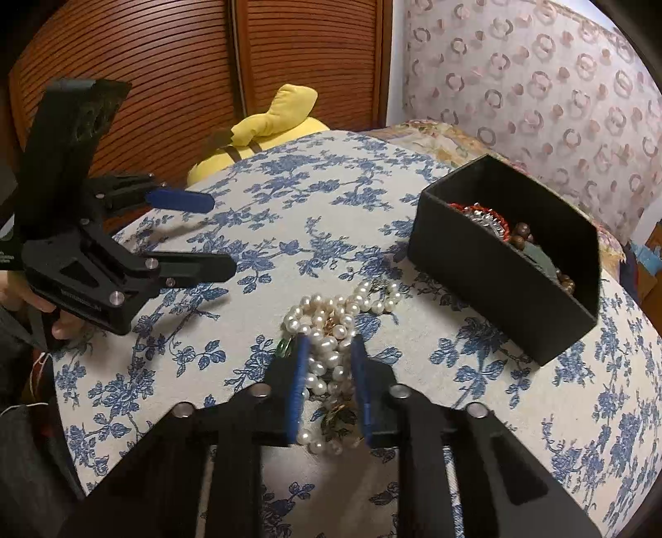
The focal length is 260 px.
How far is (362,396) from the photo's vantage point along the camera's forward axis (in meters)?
0.079

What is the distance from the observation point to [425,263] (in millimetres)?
163

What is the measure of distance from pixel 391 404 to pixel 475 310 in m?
0.106

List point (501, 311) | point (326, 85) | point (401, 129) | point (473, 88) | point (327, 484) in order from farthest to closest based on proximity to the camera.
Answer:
1. point (473, 88)
2. point (401, 129)
3. point (326, 85)
4. point (501, 311)
5. point (327, 484)

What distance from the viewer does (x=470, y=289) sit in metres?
0.141

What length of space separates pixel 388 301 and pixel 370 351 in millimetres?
34

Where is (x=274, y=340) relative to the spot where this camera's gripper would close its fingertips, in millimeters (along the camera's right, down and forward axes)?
(-33, -2, 11)

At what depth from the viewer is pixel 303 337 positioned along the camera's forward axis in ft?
0.376

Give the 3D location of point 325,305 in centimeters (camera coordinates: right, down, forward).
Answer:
(-0.2, 1.4, 14.0)

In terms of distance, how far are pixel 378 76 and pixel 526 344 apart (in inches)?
51.36

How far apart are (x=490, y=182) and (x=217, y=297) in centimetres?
24.9

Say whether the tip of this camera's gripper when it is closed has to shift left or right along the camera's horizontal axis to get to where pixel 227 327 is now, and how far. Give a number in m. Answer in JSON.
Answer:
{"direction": "left", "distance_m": 0.064}

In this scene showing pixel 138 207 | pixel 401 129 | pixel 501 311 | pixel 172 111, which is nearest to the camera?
pixel 501 311

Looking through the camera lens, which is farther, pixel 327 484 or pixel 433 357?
pixel 433 357

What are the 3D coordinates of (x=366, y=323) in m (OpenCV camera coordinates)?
(0.021, 0.025, 0.146)

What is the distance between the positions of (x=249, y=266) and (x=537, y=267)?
0.590ft

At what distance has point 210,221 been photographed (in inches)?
8.43

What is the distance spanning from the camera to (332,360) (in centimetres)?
12.1

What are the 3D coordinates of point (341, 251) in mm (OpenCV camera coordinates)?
(9, -20, 183)

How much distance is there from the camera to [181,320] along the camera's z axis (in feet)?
0.487

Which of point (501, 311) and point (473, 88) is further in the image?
point (473, 88)

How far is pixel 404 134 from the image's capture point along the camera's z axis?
979mm

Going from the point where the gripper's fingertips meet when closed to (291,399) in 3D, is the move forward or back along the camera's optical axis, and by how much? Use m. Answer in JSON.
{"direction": "back", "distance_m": 0.052}

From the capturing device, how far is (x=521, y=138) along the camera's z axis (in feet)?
4.029

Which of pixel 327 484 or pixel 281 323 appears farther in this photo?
pixel 281 323

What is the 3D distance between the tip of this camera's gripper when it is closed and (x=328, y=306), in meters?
0.024

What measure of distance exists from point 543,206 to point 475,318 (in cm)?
13.1
